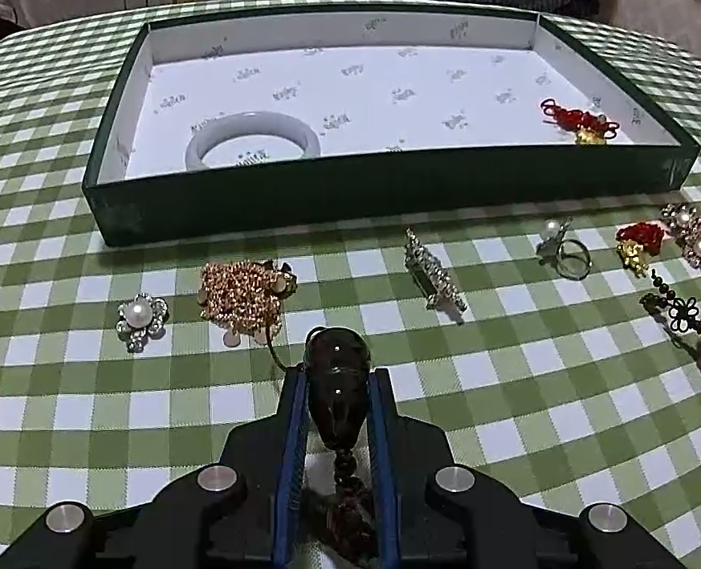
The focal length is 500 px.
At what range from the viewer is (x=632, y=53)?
1.511 ft

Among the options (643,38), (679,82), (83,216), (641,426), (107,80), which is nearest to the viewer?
(641,426)

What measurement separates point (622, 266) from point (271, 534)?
207 millimetres

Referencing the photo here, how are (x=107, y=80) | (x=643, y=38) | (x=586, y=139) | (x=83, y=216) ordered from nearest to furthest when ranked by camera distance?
1. (x=83, y=216)
2. (x=586, y=139)
3. (x=107, y=80)
4. (x=643, y=38)

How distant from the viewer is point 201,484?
0.077 m

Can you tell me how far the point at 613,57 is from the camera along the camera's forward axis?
0.423 m

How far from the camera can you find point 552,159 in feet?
0.705

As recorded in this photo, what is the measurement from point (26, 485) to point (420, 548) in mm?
135

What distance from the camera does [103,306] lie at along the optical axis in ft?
0.591

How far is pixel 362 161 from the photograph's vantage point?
0.195 metres

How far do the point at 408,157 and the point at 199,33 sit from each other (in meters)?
0.226

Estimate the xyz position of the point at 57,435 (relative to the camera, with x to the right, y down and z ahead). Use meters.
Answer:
(-0.100, 0.053, 0.143)

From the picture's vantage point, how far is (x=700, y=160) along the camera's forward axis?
0.290m

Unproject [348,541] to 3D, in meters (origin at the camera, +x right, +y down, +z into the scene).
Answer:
(0.000, 0.065, 0.114)

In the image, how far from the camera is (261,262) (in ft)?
0.649

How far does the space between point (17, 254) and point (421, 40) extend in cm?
32.8

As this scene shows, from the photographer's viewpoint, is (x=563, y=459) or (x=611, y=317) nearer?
(x=563, y=459)

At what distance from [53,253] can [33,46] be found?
0.394 meters

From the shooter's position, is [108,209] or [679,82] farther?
[679,82]

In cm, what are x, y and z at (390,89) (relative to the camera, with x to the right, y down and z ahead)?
(2.7, -12.7, 30.7)

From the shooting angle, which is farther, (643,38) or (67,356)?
(643,38)

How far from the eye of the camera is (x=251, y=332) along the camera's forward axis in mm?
178
